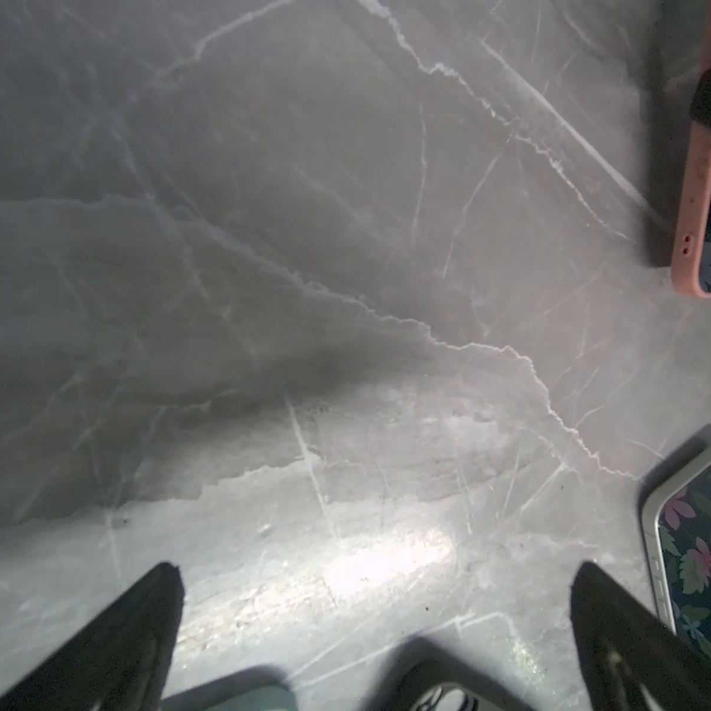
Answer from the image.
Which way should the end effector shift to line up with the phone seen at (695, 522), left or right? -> Right
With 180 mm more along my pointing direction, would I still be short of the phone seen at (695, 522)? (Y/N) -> N
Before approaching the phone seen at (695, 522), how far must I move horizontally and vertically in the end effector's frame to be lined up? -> 167 mm to the right, 75 mm down
